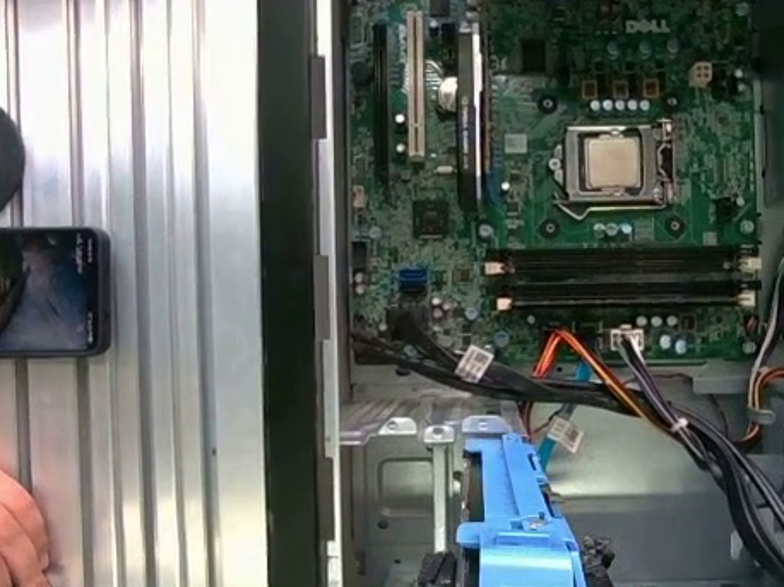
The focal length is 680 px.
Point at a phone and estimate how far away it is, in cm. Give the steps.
Location: (11, 291)
Endpoints: (17, 228), (17, 356)
Apparent span = 356 - 228 = 128 px
True span ≈ 7.9 cm
Distance from the camera = focal length · true span / apparent span = 680 · 7.9 / 128 = 42.0 cm
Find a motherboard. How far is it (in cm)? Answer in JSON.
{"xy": [553, 129], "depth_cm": 40.4}
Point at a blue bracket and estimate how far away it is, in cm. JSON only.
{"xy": [531, 565], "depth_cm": 12.2}
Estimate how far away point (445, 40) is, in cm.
39.9
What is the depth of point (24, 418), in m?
0.43
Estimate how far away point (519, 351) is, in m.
0.40
